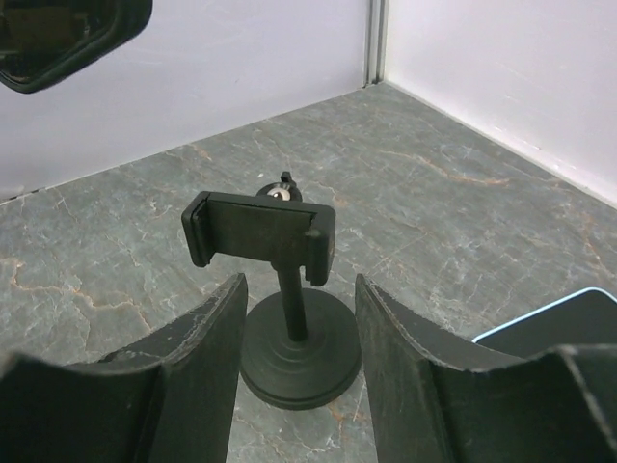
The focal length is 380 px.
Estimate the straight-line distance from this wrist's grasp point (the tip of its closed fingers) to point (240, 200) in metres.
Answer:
0.062

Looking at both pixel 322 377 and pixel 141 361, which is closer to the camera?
pixel 141 361

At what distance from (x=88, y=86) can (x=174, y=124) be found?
0.141m

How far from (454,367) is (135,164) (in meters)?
0.601

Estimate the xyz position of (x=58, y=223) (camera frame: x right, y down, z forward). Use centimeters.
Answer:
(-32.4, -1.2, 48.6)

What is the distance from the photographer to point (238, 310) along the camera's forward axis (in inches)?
5.03

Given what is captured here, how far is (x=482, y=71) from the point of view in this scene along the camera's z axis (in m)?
0.567

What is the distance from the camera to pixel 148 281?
406 mm

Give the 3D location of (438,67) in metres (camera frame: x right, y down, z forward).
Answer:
(0.224, -0.281, 0.639)

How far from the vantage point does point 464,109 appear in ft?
2.034

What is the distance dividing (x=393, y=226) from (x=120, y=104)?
1.553 feet

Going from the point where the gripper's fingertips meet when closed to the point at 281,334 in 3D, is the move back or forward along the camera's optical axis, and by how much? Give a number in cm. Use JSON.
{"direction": "forward", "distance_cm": 17.6}

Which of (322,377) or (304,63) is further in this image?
(304,63)

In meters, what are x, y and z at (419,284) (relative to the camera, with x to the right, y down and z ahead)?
(0.114, 0.052, 0.379)

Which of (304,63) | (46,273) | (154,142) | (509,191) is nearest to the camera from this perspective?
(46,273)

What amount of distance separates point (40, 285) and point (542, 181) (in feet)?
2.008

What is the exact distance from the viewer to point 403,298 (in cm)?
36.8

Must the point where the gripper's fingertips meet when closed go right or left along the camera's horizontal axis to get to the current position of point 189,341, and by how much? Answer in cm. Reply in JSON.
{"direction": "left", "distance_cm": 2.4}

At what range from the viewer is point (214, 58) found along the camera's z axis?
0.626 m

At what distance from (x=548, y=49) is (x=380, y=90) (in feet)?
0.941

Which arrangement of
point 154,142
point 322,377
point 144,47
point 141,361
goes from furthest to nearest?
point 154,142 > point 144,47 > point 322,377 > point 141,361

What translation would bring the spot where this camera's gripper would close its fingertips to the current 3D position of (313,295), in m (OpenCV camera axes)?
(0.009, 0.040, 0.214)

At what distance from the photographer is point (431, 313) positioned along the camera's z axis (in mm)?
354

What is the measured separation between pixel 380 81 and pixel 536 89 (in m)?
0.339

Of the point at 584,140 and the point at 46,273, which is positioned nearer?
the point at 46,273

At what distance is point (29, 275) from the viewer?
423 millimetres

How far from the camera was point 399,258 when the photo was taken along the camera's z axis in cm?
40.5
